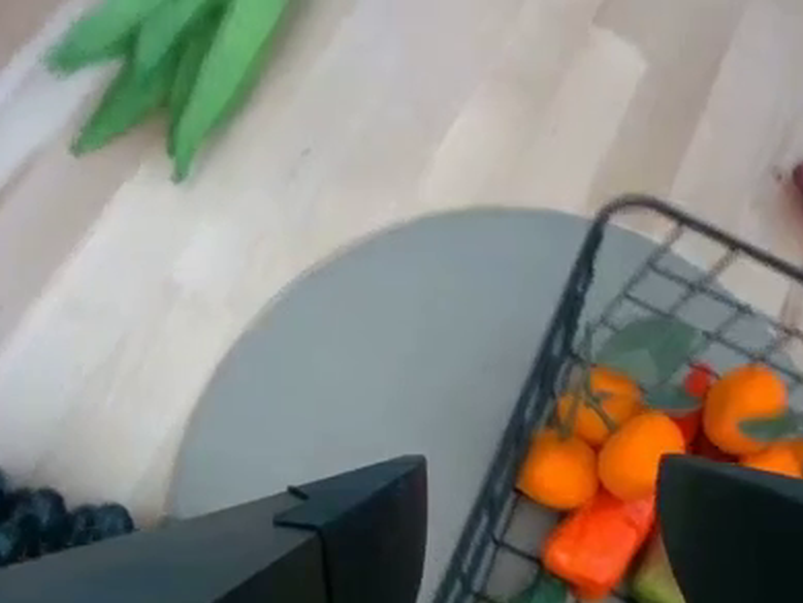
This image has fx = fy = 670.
Tell me the width of the orange carrot seen at (591, 546) in the real world. Give it in centimetres. Roughly is fine. Number only. Answer: 4
